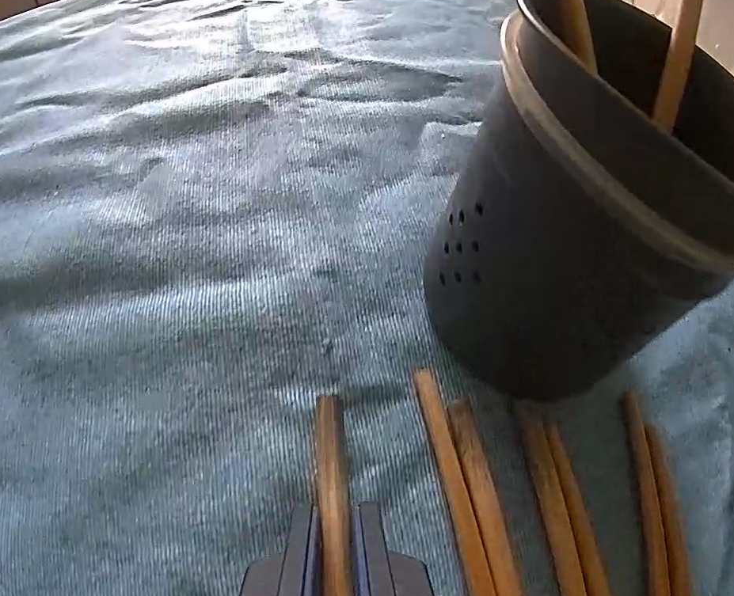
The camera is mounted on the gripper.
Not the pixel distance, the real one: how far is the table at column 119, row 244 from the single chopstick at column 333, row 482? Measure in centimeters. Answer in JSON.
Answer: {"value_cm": 11.3}
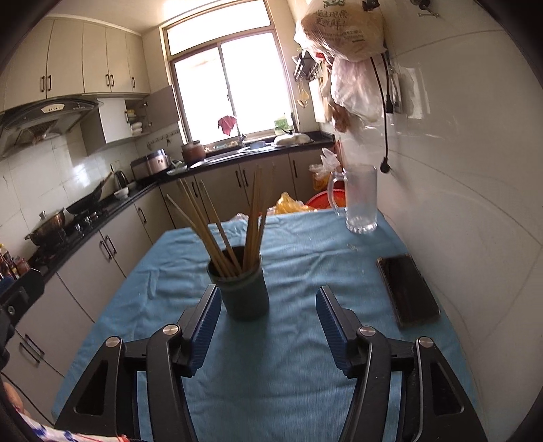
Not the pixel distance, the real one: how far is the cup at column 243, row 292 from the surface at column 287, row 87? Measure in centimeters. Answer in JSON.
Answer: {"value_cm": 196.0}
